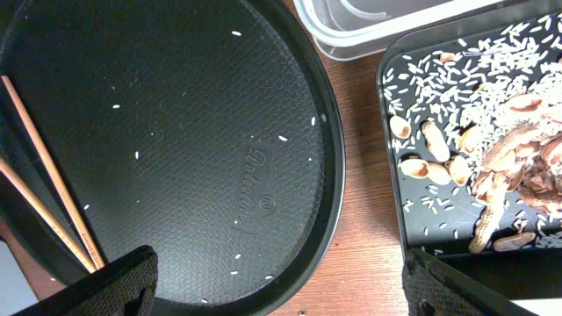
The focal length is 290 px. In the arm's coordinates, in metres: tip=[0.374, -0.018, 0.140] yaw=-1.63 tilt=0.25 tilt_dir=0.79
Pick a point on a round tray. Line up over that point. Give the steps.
Round tray: pixel (176, 132)
Spot straight below the gripper: (313, 155)
Offset right in the image ≈ -0.121 m
Offset up in the image ≈ 0.014 m
Image right, in the arm's axes = (cos(yaw), sin(yaw)) = (cos(-1.63), sin(-1.63)) = (-0.059, -0.998)
Image up, in the arm's axes = (-sin(yaw), cos(yaw)) = (0.998, -0.059)
Move = offset right × image right + offset up × image up = -0.121 × (-0.059, -0.998) + 0.014 × (0.998, -0.059) = (0.021, 0.120) m
Target = tip + move = (0.374, -0.018) + (0.021, 0.120) = (0.395, 0.102) m
Length of the move = √(0.021² + 0.120²) = 0.122 m
Lined up before the move (within 0.02 m)? 0.122 ≥ 0.02, so no
